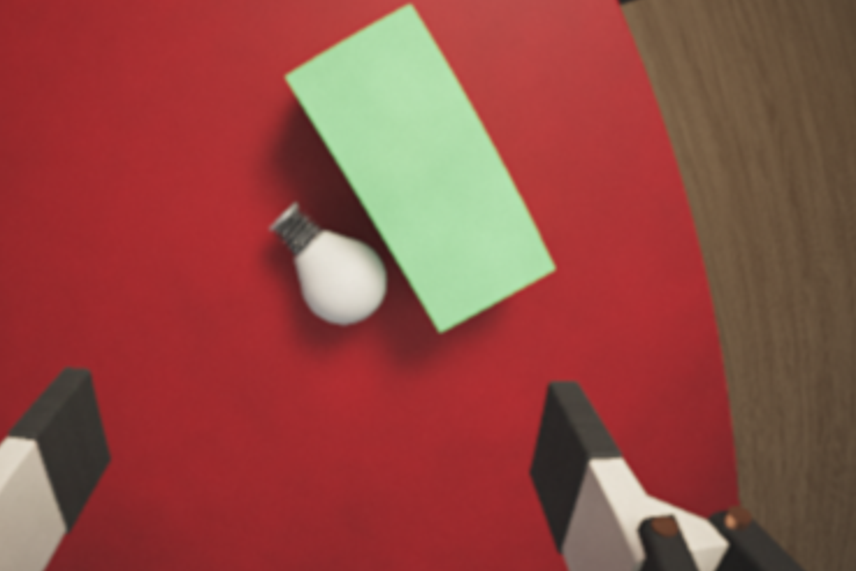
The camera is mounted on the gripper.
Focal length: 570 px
<question>The gripper should point straight at the block. How far must it move in each in-plane direction (meters)?</question>
<answer>right by 0.032 meters, up by 0.043 meters</answer>
<question>The gripper should point straight at the spot at pixel (244, 59). How far must it move in each in-plane direction (meters)?</question>
<answer>left by 0.041 meters, up by 0.085 meters</answer>
<question>The gripper should point straight at the spot at pixel (537, 82). How far must it move in each in-plane direction (meters)?</question>
<answer>right by 0.087 meters, up by 0.076 meters</answer>
